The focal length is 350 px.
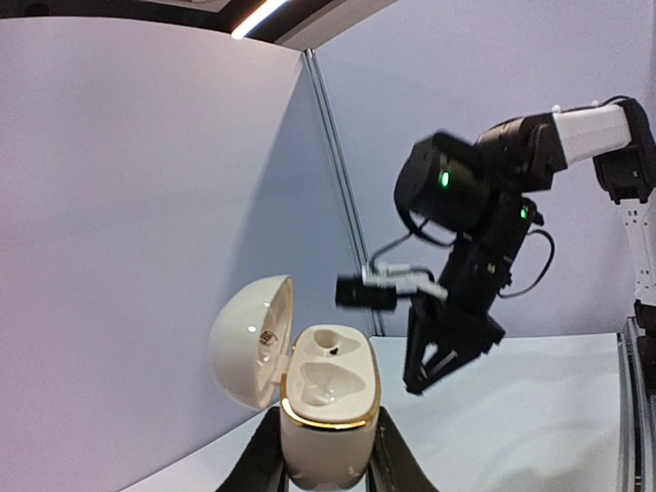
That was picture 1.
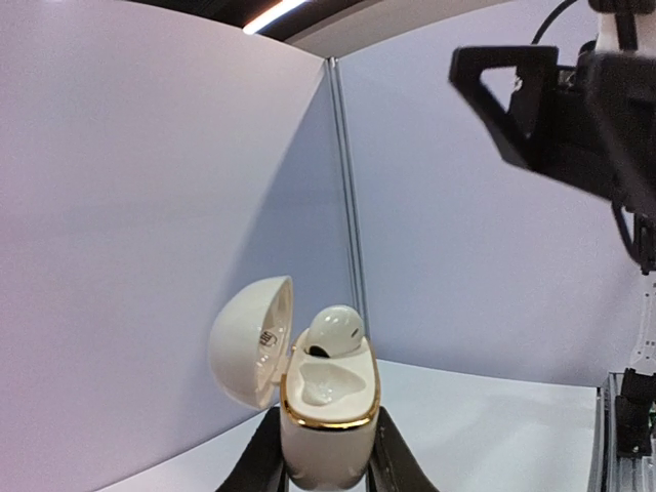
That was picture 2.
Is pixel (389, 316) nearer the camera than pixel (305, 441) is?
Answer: Nope
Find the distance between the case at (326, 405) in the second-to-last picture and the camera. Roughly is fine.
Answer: About 7 cm.
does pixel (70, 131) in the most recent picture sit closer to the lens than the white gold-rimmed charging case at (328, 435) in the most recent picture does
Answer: Nope
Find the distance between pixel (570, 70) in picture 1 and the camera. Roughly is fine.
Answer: That's 58 cm.
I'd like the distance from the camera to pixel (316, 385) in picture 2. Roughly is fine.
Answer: Looks like 7 cm.
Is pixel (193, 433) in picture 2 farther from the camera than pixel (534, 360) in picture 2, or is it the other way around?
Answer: Pixel (534, 360) in picture 2 is the farther one.
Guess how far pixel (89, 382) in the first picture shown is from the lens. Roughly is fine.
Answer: About 48 cm from the camera.
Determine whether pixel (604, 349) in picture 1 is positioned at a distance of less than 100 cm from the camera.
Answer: Yep
